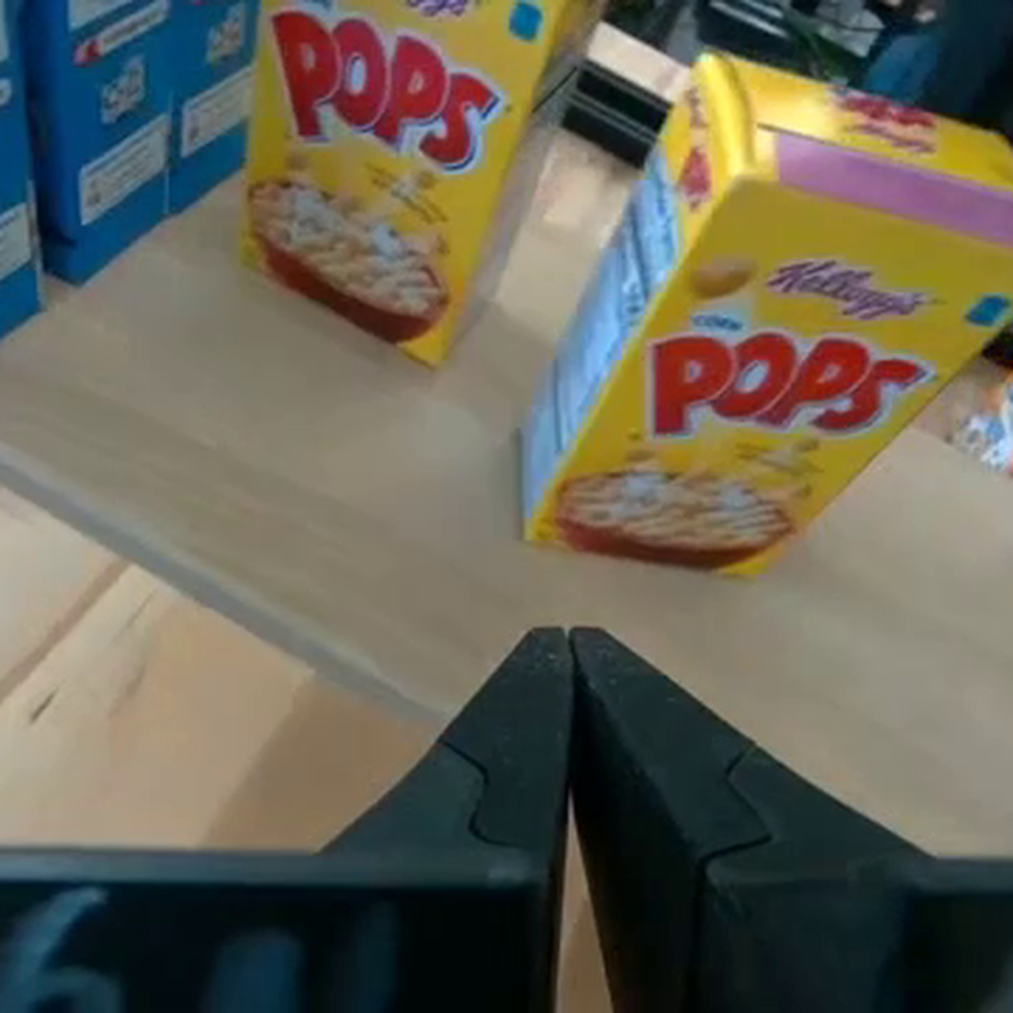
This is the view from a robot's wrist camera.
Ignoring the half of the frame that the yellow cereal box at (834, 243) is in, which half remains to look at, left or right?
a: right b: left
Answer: b
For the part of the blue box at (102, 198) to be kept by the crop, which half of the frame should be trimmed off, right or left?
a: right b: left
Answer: a
